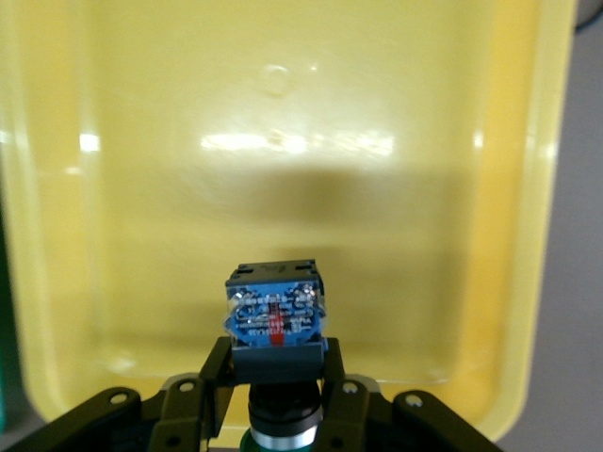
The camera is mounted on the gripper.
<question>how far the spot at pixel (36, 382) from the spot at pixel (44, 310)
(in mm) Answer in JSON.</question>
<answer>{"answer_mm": 40}</answer>
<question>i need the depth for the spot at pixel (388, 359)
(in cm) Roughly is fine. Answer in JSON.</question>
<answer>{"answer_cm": 21}</answer>
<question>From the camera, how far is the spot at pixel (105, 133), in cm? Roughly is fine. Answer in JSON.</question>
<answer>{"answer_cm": 20}</answer>
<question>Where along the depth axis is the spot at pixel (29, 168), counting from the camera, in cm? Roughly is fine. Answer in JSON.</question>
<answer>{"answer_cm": 18}</answer>
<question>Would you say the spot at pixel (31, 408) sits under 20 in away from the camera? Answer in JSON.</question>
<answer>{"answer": true}</answer>
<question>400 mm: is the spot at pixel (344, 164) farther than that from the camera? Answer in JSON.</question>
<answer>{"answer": false}</answer>
